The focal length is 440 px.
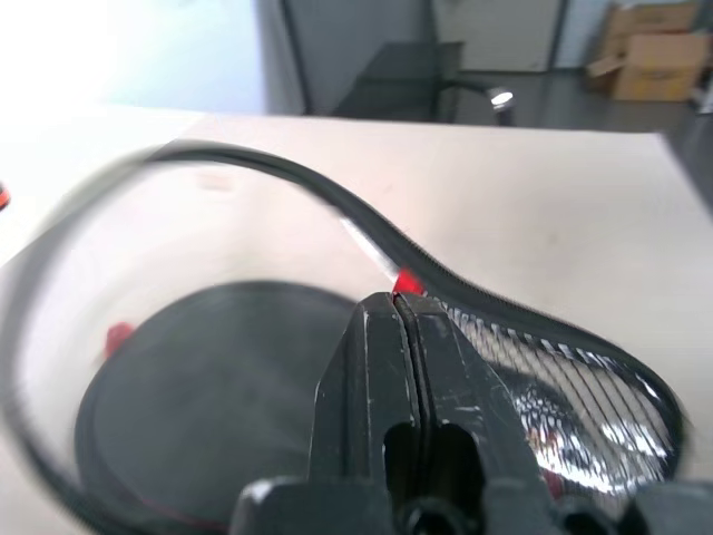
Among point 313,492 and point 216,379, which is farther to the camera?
point 216,379

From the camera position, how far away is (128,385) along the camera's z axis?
233 millimetres

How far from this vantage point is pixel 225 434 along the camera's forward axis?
21.1 cm

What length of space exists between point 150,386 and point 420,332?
0.668 feet

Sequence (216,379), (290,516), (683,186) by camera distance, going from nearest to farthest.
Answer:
(290,516)
(216,379)
(683,186)

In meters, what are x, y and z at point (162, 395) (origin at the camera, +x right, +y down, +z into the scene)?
(-0.100, 0.065, 0.227)

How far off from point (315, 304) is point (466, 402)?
0.220 m

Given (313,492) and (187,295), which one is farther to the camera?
(187,295)

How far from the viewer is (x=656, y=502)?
4.9cm

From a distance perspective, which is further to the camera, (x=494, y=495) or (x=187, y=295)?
(x=187, y=295)

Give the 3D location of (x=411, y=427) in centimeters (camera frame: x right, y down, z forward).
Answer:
(0.8, 2.2, 6.0)

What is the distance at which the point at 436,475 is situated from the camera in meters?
0.063

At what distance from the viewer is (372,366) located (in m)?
0.067

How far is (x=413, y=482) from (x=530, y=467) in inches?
0.64

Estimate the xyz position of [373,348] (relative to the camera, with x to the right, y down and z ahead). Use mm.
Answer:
(3, 12, 70)

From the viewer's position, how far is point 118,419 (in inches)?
8.54

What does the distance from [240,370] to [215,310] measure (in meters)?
0.054

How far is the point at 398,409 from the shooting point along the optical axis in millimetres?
61

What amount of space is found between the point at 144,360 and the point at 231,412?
6.5 cm

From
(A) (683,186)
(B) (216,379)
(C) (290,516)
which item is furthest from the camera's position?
(A) (683,186)

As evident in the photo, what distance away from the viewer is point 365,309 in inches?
3.15

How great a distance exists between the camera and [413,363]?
6.9 cm
